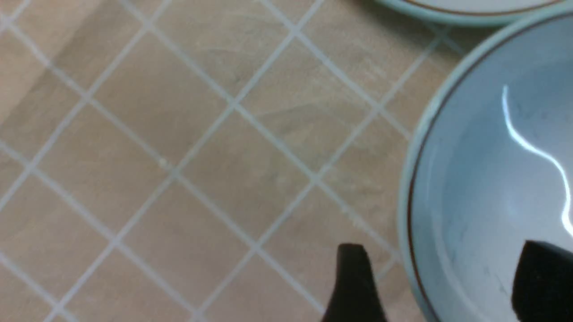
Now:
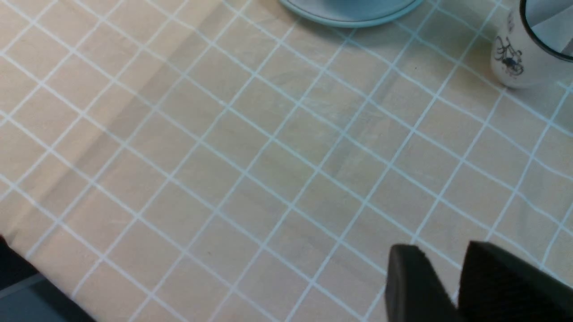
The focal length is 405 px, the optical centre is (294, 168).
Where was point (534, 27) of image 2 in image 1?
out of view
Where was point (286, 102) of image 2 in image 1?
[292, 174]
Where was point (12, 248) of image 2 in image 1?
out of view
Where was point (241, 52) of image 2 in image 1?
[209, 52]
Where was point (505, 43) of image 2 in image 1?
out of view
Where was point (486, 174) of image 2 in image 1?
out of view
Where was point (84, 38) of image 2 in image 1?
out of view
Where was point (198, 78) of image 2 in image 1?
[118, 105]
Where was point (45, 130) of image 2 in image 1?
out of view
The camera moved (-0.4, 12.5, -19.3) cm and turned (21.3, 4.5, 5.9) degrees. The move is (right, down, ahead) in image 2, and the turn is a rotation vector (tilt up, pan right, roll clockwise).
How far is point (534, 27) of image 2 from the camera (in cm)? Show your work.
Same point in image 1: out of view, so can't triangulate
Depth by eye ≈ 34.3 cm
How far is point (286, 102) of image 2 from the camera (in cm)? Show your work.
Same point in image 1: (292, 174)
Lens distortion: small
With the camera's turn undone = (292, 174) rotated by (-21.3, -4.5, -5.9) degrees = (267, 335)
Shift in y = 335 − 102 = 233 px
Pixels from centre = 335 − 168 = 167 px
Depth = (focal length × move down − pixels from centre × move ahead) ÷ shift = (405 × 12.5 − 167 × (-19.3)) ÷ 233 = (5062.5 − (-3223.1)) ÷ 233 = 8285.6 ÷ 233 = 35.6 cm
